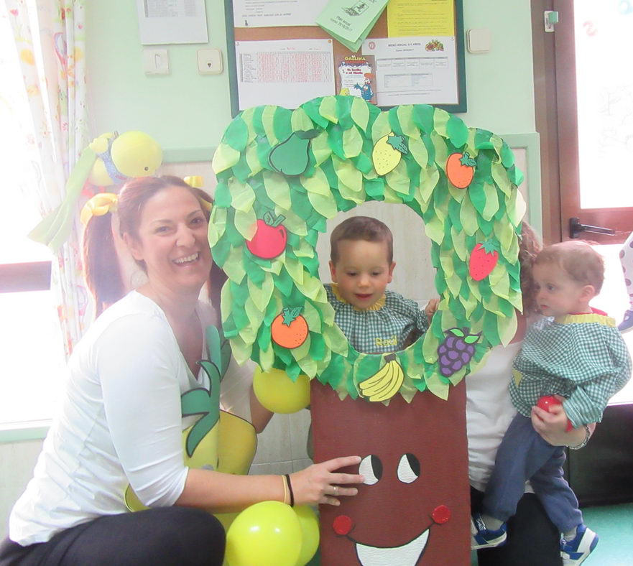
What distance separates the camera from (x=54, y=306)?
1542 mm

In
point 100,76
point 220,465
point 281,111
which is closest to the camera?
point 281,111

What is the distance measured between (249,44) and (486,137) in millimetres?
883

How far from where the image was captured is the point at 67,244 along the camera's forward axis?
1.53 metres

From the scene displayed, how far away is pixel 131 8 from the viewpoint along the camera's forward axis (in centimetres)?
158

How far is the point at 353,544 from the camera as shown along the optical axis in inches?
40.6

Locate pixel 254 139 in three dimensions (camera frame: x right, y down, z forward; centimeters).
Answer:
(-11, -24, 95)

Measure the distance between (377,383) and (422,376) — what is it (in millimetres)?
88

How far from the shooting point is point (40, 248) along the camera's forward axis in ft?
5.69

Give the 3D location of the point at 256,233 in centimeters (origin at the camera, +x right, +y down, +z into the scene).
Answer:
(-10, -9, 95)

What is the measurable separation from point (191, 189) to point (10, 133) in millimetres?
765

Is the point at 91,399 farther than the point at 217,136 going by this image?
No

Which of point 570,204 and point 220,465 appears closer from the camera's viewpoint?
point 220,465

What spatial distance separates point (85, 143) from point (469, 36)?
3.82 ft

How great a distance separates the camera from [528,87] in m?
1.73

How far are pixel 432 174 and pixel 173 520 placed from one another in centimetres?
76

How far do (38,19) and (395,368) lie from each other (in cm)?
132

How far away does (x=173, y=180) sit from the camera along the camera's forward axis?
1.12 meters

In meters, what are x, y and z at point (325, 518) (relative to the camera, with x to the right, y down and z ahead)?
(0.02, 0.44, 1.04)

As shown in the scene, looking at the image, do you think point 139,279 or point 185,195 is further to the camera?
point 139,279

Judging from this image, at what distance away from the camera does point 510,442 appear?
3.96ft

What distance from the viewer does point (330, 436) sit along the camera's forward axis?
1.03m

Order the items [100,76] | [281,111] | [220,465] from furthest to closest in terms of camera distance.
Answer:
[100,76] > [220,465] > [281,111]
